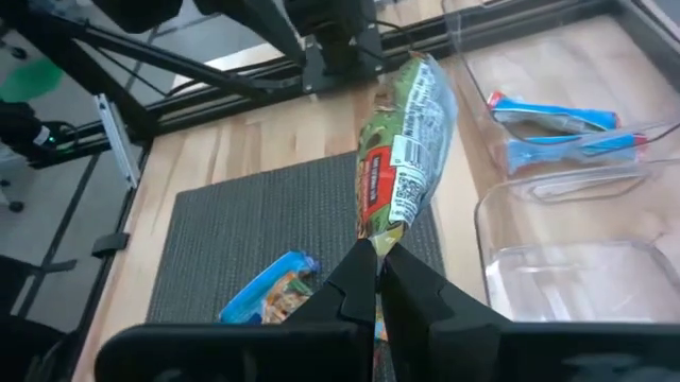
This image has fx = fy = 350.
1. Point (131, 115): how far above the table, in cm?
approx. 5.5 cm
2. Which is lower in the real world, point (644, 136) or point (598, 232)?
point (598, 232)
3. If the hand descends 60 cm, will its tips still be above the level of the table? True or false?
false
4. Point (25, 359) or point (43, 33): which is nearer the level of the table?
point (25, 359)
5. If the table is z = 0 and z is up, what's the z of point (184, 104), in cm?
approx. 1.7 cm
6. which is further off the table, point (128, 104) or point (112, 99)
point (112, 99)
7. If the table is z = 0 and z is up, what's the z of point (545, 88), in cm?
approx. 0.0 cm
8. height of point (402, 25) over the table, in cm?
approx. 1.6 cm
